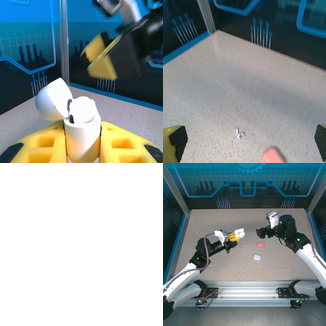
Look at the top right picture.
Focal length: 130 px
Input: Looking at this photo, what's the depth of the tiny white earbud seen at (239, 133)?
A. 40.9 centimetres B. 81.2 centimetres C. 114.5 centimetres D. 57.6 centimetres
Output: A
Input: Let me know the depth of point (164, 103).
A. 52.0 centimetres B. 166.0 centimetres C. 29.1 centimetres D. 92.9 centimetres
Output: A
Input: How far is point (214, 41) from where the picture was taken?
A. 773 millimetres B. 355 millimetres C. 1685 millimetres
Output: A
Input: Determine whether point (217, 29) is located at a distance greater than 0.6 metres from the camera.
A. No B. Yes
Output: B
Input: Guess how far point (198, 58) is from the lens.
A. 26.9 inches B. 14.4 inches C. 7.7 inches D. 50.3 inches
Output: A
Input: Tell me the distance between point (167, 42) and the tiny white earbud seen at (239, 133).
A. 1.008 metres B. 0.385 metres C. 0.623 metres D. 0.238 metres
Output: C
